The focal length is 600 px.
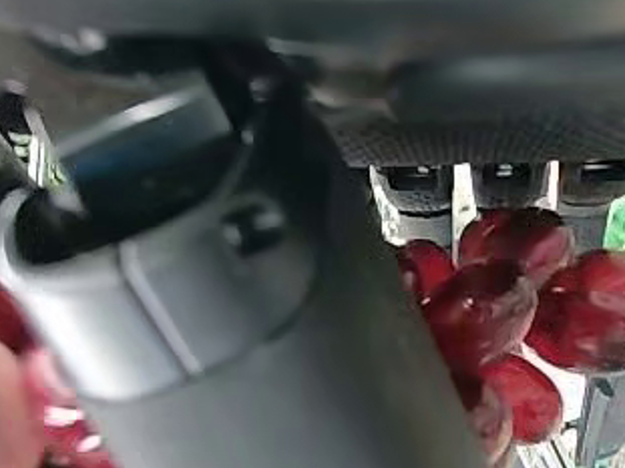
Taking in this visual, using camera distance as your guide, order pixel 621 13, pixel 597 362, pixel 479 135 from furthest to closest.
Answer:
pixel 597 362 > pixel 479 135 > pixel 621 13

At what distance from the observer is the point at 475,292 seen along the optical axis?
0.10 metres

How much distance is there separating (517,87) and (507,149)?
0.03 meters

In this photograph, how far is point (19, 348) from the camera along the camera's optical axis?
9.9cm

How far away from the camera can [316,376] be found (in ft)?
0.17

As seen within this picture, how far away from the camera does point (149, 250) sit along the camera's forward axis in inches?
1.94

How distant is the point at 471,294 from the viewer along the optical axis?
0.10m

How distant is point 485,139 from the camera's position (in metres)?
0.08

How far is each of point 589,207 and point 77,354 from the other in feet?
0.38

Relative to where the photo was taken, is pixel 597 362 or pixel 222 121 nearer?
pixel 222 121

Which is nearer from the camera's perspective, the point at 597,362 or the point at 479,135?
the point at 479,135

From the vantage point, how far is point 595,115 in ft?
0.21

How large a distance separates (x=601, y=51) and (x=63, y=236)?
0.05 meters

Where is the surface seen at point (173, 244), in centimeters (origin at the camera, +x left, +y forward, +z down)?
(1.0, 4.9, 0.1)

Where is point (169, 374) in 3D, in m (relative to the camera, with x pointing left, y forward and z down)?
(0.012, 0.051, 0.012)

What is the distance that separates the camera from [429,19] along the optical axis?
0.163 ft

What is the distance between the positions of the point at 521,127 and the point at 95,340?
5.1 centimetres
